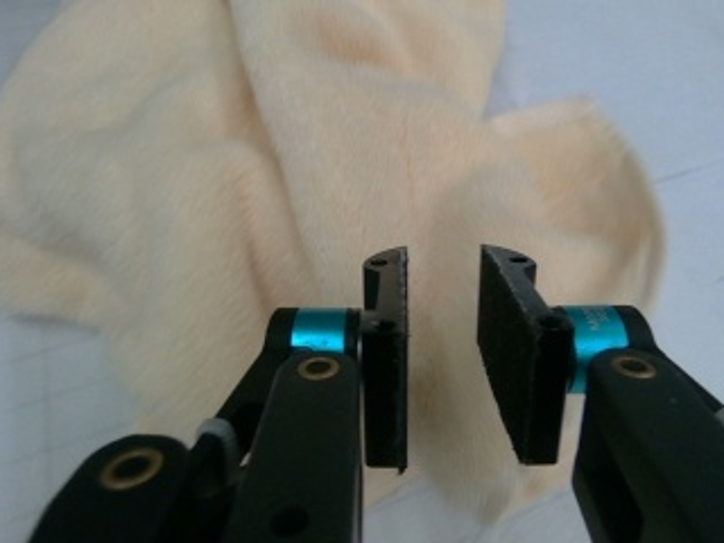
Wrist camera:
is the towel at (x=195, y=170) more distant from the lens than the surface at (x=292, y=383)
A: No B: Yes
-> B
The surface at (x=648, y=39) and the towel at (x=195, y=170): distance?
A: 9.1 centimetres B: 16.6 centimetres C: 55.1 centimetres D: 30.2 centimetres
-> D
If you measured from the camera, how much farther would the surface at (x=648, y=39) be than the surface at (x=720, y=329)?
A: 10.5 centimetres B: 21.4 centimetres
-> A
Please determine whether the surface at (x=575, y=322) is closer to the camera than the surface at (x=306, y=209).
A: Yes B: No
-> A
